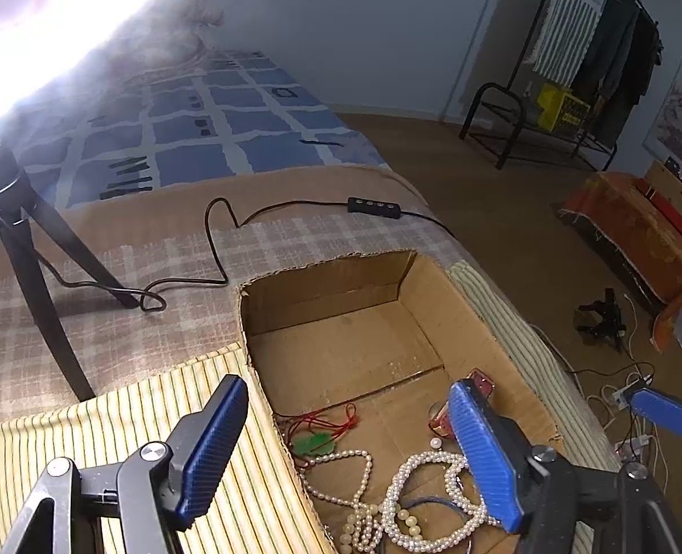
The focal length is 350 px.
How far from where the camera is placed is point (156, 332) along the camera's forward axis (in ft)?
0.878

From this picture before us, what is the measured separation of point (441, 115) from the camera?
1.875 m

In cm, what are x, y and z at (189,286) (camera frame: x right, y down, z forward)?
(-14.3, 0.8, 30.9)

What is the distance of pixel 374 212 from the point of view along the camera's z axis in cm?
44.7

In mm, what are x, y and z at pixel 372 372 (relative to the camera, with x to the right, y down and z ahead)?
(26, 77, 276)

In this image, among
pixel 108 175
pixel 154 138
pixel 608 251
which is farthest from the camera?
pixel 608 251

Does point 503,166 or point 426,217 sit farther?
point 503,166

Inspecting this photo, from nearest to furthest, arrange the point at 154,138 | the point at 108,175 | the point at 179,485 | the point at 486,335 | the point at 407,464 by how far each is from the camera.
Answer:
the point at 179,485, the point at 407,464, the point at 486,335, the point at 108,175, the point at 154,138

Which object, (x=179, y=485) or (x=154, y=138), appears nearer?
(x=179, y=485)

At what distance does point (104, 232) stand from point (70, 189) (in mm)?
170

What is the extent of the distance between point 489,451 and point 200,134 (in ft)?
2.127

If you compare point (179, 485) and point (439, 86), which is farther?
point (439, 86)

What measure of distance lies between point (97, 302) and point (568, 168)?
2645 mm

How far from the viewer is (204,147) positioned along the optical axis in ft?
1.738

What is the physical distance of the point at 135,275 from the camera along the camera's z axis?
0.991ft

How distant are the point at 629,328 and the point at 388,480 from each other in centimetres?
125.9

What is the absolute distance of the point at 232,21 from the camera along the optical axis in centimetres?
108.3

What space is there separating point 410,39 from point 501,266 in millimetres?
1245

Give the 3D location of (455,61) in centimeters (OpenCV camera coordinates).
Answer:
(62.9, -121.0, 161.6)

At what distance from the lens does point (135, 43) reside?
0.640 metres

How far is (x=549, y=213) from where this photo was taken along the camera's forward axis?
54.87 inches

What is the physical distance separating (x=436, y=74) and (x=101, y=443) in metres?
2.037

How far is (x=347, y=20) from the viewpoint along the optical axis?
1.270m
